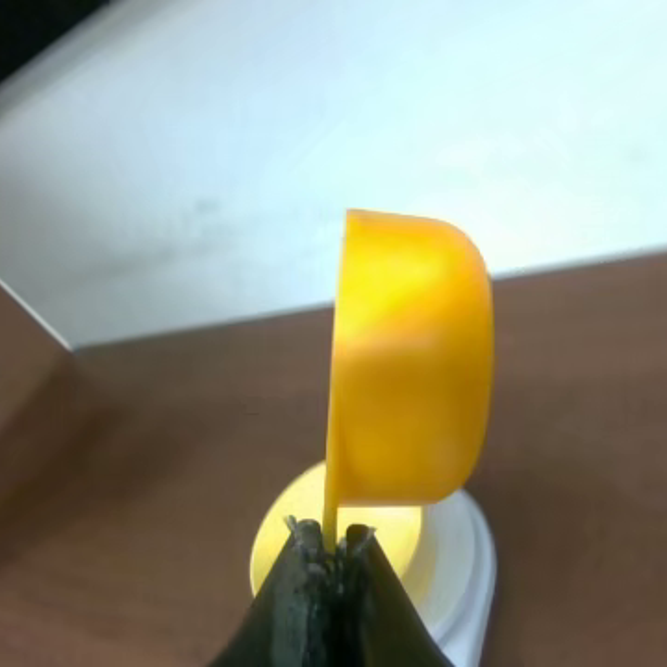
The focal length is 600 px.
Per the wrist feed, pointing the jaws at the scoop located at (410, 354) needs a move up.
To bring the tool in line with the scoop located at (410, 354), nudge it right.
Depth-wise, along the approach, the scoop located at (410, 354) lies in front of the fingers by 1.2 cm.
